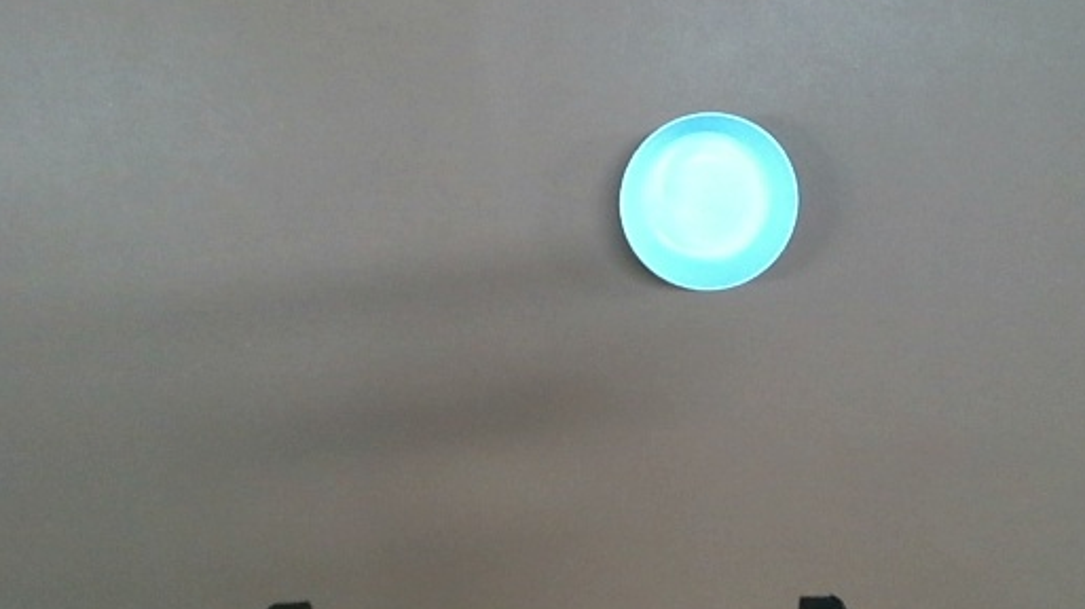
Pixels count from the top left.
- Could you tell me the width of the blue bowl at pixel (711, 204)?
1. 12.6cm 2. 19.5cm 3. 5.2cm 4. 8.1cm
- 1. 12.6cm
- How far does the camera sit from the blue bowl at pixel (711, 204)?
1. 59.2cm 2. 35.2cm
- 1. 59.2cm
